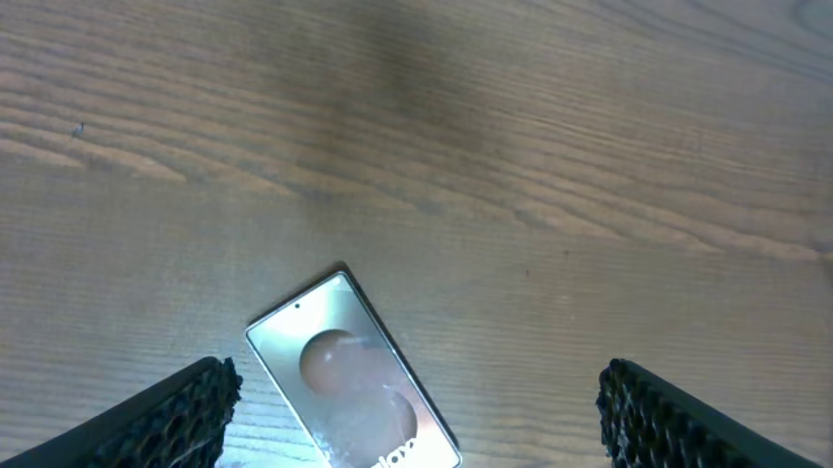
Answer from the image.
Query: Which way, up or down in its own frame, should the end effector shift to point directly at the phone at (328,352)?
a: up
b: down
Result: b
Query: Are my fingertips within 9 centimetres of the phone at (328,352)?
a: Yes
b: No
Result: b
